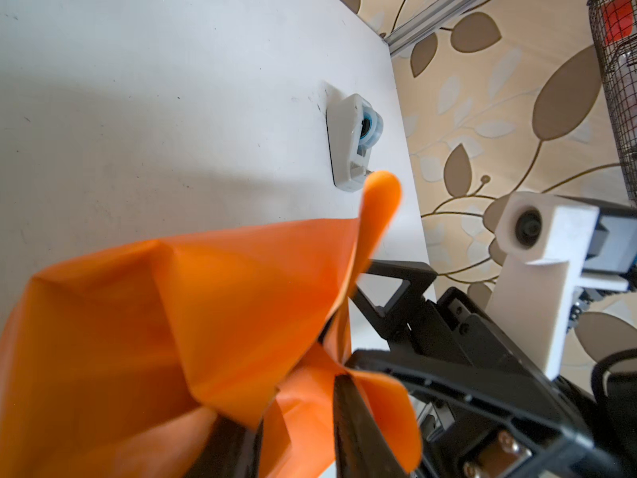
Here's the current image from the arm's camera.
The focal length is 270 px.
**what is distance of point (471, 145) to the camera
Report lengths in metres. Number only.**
0.616

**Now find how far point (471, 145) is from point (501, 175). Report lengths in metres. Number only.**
0.087

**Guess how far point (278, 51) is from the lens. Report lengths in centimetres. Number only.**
33.2

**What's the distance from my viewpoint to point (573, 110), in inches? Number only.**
20.3

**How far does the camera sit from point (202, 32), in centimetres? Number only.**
25.0

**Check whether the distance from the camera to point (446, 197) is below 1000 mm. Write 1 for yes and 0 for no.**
1

